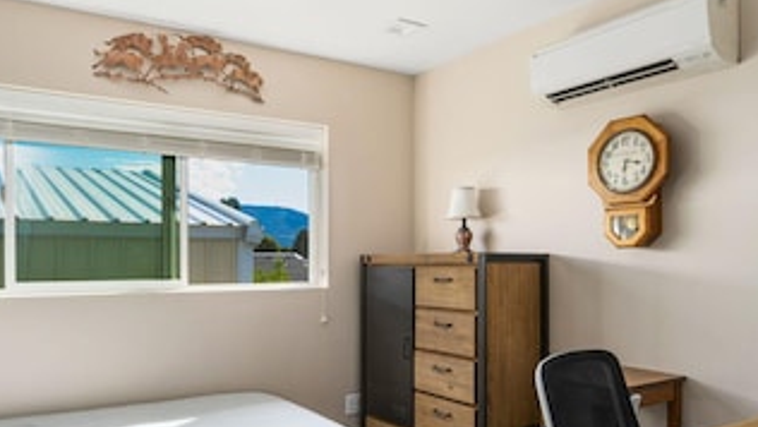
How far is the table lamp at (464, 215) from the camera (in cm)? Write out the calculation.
Opposite edges: (468, 185), (457, 251)
Real size ≈ 38.3 cm
Size in pixels = √((468 - 457)² + (251 - 185)²) = 67 px
Focal length ≈ 610 px
Depth = focal length × real size / size in pixels = 610 × 38.3 / 67 = 348.7 cm
